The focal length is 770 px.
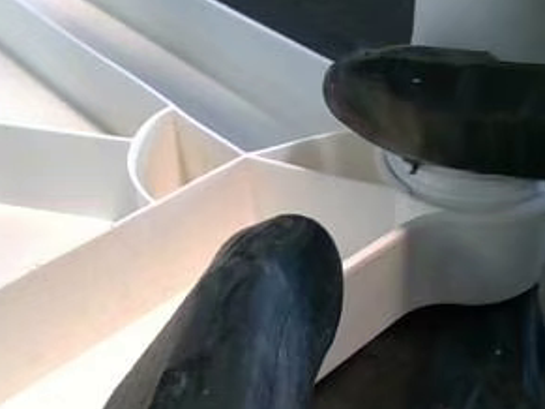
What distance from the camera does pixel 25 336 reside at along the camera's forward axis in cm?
17.2

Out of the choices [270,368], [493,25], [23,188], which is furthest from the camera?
[23,188]

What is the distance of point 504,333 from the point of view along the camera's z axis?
0.197 m

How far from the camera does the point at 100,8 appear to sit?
34.4 cm

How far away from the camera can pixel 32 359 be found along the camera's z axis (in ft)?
0.572

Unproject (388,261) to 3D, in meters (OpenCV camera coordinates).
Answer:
(0.029, 0.014, 0.185)

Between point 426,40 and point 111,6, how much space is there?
194 mm

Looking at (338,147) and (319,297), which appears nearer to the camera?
(319,297)

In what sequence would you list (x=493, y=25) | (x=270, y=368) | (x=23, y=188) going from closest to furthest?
(x=270, y=368) → (x=493, y=25) → (x=23, y=188)

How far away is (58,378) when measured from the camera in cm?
17.6

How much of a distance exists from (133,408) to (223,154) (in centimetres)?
15.4

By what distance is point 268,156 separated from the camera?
0.208 m

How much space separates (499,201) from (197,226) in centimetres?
7.6

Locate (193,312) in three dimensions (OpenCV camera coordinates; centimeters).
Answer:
(-0.7, 1.0, 7.5)

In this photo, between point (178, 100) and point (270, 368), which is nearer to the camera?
point (270, 368)

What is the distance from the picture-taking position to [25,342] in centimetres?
17.2

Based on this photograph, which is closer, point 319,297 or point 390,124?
point 319,297

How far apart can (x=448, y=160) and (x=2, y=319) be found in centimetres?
10.2

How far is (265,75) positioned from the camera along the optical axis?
0.850 ft

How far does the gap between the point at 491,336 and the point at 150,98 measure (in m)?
0.126

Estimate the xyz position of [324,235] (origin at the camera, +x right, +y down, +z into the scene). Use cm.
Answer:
(0.7, 0.4, 10.0)

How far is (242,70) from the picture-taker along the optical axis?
0.268 metres

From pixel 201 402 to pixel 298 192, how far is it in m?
0.147
